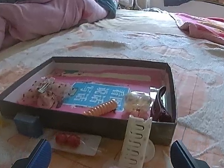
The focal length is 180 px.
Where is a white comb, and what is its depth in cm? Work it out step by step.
Position in the image: (137, 142)
Edge pixels: (123, 143), (146, 148)
Apparent span = √((146 − 123)² + (148 − 143)²) = 24 px
Actual span ≈ 2.6 cm
Distance = focal length × actual span ÷ apparent span = 180 × 2.6 ÷ 24 = 19.5 cm
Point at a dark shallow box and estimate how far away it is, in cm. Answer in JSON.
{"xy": [83, 127], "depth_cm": 24.6}
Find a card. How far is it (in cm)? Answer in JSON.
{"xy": [69, 139], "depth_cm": 22.2}
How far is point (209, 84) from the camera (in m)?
0.381
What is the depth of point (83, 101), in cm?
32.8
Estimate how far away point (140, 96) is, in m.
0.274
